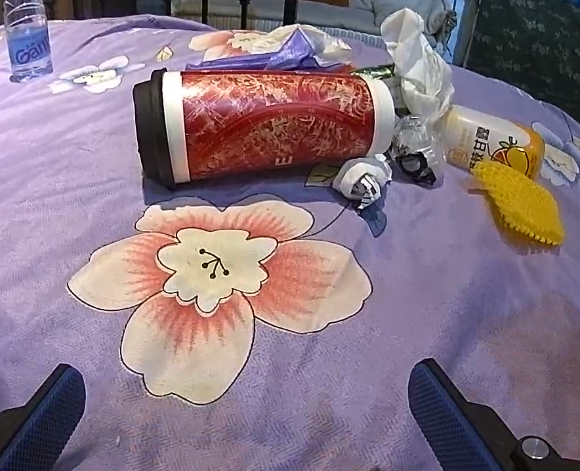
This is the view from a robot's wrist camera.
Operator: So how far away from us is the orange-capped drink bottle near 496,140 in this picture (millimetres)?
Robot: 333 millimetres
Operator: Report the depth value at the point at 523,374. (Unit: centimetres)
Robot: 19.1 centimetres
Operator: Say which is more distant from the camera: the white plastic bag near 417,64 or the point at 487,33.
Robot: the point at 487,33
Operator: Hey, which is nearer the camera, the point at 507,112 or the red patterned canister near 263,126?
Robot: the red patterned canister near 263,126
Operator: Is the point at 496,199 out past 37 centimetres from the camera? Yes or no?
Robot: no
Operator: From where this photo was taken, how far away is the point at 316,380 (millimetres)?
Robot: 179 millimetres
